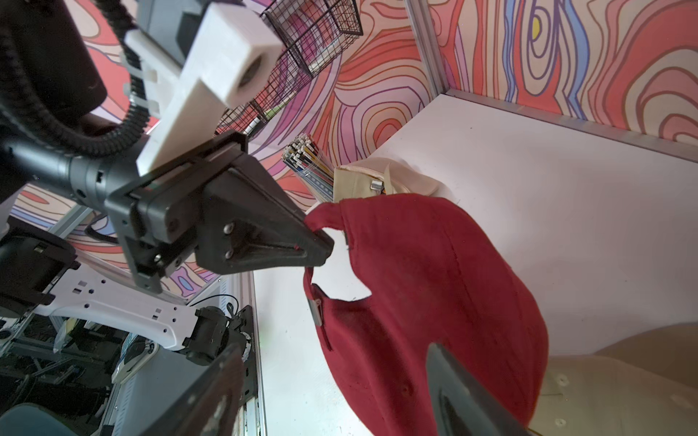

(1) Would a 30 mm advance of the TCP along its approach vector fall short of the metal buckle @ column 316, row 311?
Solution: Yes
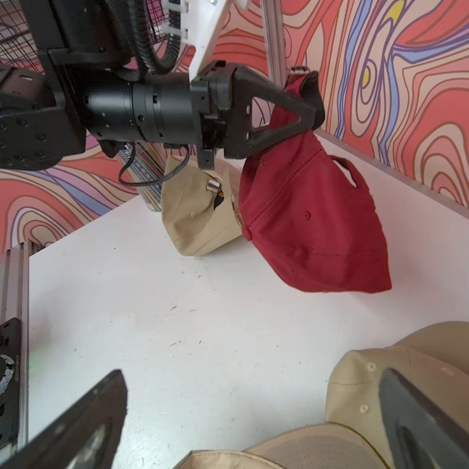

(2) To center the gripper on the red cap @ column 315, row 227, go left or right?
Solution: right
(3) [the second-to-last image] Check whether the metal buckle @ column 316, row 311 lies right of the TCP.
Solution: No
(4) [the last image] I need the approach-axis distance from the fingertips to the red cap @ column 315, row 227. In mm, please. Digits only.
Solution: 169
